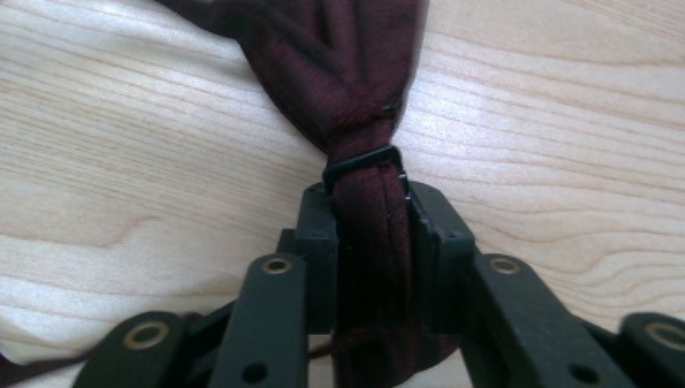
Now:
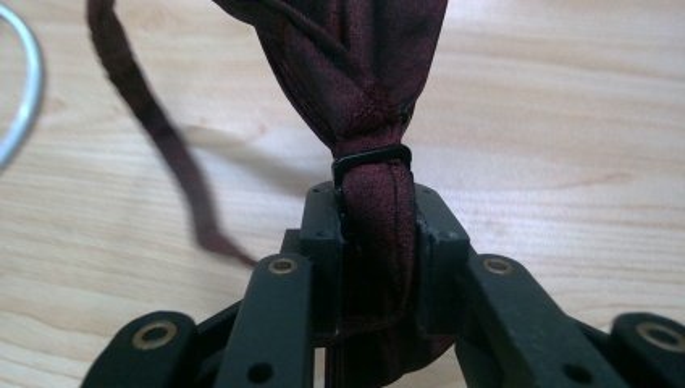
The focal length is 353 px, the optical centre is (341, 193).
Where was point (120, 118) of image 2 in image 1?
out of view
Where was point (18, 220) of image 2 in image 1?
out of view
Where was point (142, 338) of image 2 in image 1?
on the gripper
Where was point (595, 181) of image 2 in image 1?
[665, 60]
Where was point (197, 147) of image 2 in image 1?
out of view
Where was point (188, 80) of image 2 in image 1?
out of view
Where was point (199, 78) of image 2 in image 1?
out of view
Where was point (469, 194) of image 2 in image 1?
[489, 54]
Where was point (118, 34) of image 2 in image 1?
out of view
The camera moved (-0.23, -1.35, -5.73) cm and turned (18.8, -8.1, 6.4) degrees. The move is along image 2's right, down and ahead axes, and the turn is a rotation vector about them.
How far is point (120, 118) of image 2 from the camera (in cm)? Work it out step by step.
Match in image 1: out of view, so can't triangulate
Estimated depth: about 19.1 cm
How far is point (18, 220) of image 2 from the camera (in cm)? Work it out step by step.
Match in image 1: out of view, so can't triangulate
Estimated depth: about 18.2 cm
